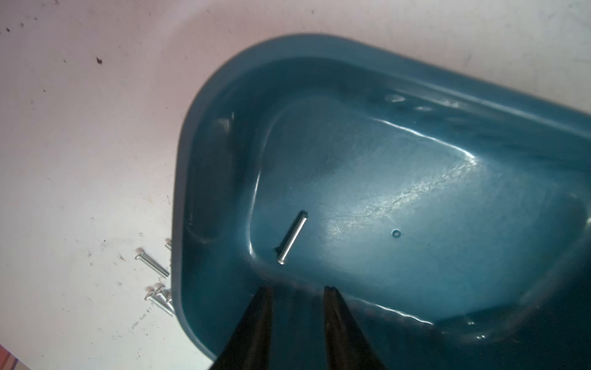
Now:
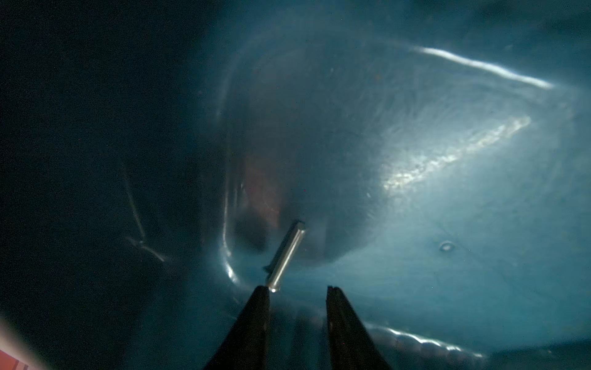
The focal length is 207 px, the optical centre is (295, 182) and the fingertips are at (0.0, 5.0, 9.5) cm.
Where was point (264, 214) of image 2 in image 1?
[279, 205]
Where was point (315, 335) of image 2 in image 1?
[309, 301]
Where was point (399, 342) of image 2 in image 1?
[369, 310]
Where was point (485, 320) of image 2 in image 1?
[426, 291]
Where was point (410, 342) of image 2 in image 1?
[377, 310]
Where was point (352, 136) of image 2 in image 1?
[339, 159]
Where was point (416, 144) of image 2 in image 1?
[374, 167]
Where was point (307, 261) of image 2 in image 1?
[306, 243]
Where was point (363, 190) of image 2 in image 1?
[344, 193]
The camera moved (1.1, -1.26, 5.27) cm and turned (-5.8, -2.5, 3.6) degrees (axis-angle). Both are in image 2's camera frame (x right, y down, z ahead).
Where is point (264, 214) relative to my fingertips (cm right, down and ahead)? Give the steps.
In image 1: (279, 205)
Lens distortion: small
With the camera's turn undone = (279, 205) rotated by (5.8, 2.5, -3.6) degrees = (289, 185)
Parallax in y = 185 - 214 = -29 px
Pixels from centre = 185 - 182 = 3 px
Depth = (focal length · move down - pixels from centre · move ahead) / parallax = (207 · (-1.26) - 3 · 5.27) / (-29) = (-260.82 - 15.81) / (-29) = -276.63 / (-29) = 9.5 cm
Right of the camera = (x - centre x) · depth / focal length = (264 - 295) · 9.5 / 207 = -1.4 cm
Down from the camera = (y - centre y) · depth / focal length = (214 - 182) · 9.5 / 207 = 1.5 cm
Offset = (right, down, depth) - fingertips = (-1.4, 1.5, 9.5) - (0.0, 5.0, 9.5) = (-1.4, -3.5, 0.0) cm
Is that point where the fingertips would close? no
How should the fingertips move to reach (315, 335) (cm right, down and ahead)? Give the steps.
In image 1: (309, 301)
Lens distortion: small
With the camera's turn undone = (309, 301) rotated by (5.8, 2.5, -3.6) degrees = (324, 274)
Parallax in y = 274 - 335 = -61 px
Pixels from centre = 274 - 182 = 92 px
Depth = (focal length · move down - pixels from centre · move ahead) / parallax = (207 · (-1.26) - 92 · 5.27) / (-61) = (-260.82 - 484.84) / (-61) = -745.66 / (-61) = 12.2 cm
Right of the camera ≈ 1.2 cm
Down from the camera ≈ 8.5 cm
Offset = (right, down, depth) - fingertips = (1.2, 8.5, 12.2) - (0.0, 5.0, 9.5) = (1.2, 3.5, 2.7) cm
Is that point where the fingertips would close? no
